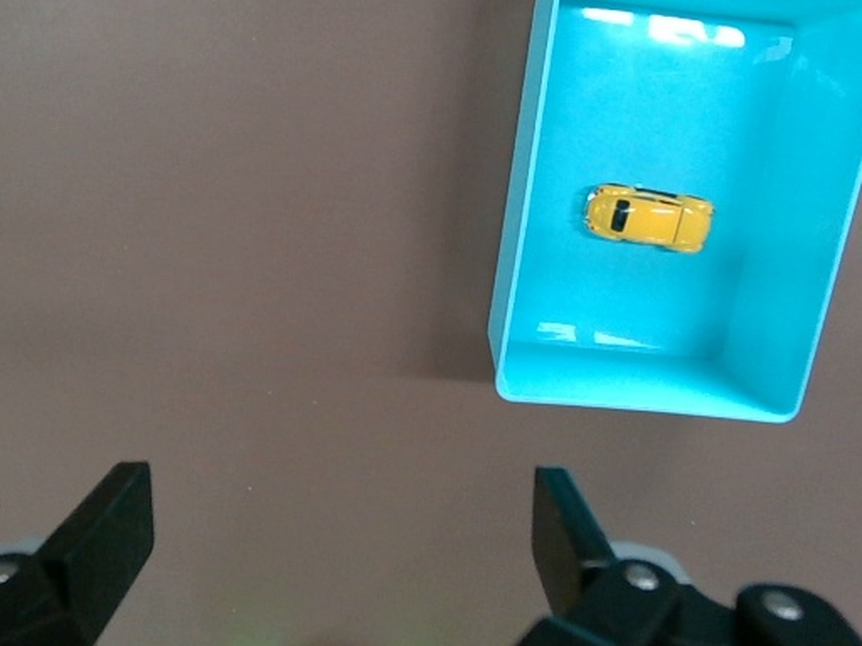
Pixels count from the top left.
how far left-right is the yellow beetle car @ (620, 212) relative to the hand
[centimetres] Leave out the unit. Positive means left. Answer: -20.1
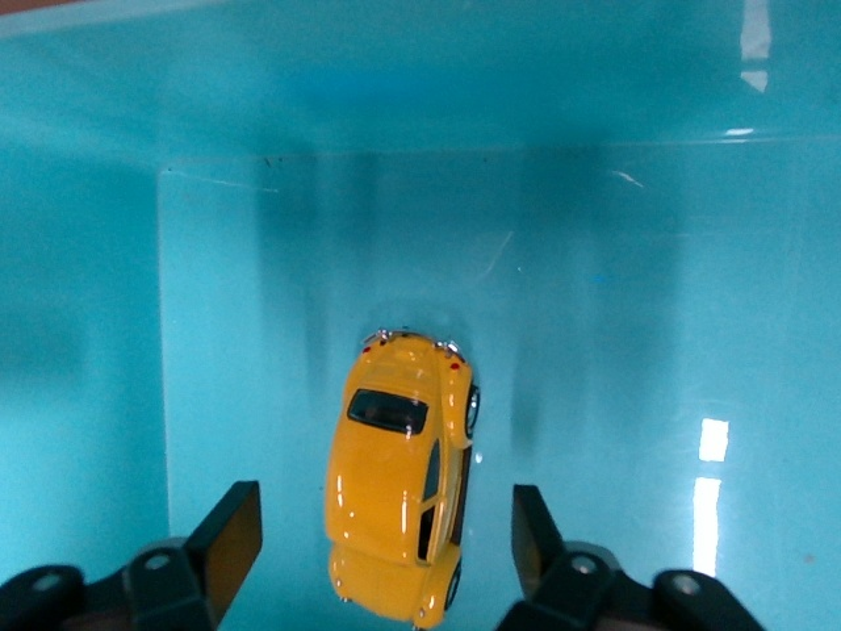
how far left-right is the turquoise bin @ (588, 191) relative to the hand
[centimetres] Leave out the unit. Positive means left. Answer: -6.5
